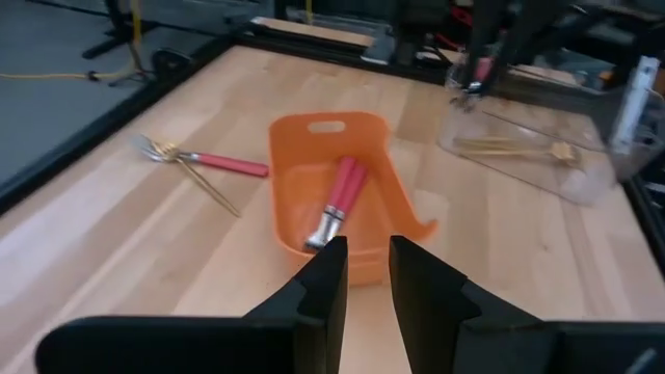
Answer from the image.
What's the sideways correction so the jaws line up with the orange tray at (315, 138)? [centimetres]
3.7 cm left.
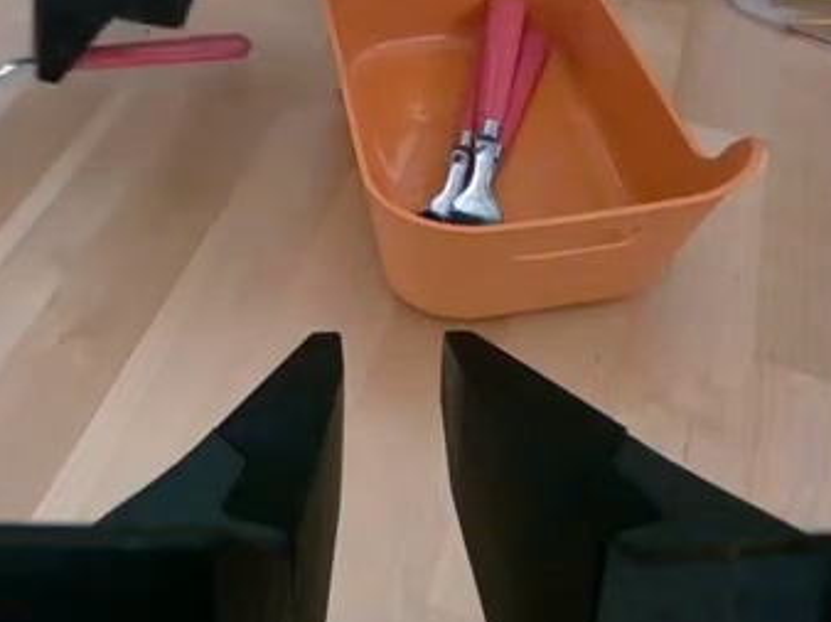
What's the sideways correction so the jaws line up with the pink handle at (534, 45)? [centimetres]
10.3 cm right.
